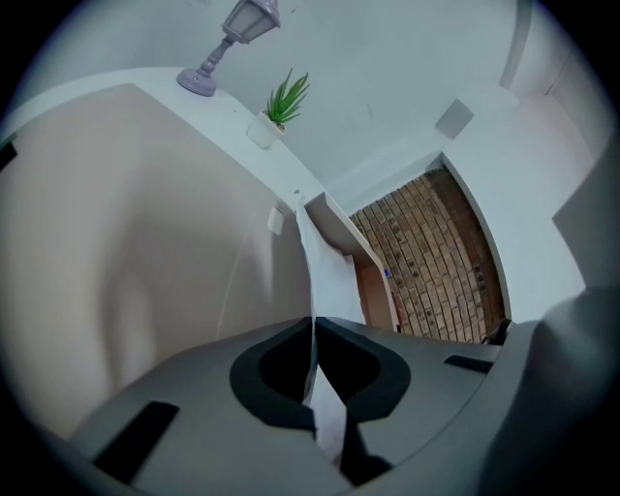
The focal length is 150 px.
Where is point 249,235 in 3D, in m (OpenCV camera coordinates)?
(-0.055, -0.010, 0.124)

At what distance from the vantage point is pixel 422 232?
795mm

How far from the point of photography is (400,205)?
2.838 ft

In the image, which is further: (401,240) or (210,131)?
(401,240)

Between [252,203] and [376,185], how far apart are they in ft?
2.777

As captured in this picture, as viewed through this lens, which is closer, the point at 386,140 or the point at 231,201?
the point at 231,201

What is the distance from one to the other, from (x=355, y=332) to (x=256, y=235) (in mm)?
112

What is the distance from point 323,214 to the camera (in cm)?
19.0

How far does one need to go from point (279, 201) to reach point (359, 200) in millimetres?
830

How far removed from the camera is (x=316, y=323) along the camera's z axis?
95 millimetres

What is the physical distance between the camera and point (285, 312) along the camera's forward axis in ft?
0.402

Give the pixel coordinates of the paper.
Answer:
(334, 281)

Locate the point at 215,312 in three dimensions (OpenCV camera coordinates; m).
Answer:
(-0.060, 0.041, 0.078)

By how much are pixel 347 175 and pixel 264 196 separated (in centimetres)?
80.8

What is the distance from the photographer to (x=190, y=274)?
74 mm

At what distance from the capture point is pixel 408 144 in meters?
0.645

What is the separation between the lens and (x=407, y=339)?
61 millimetres

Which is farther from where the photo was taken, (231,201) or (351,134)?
(351,134)
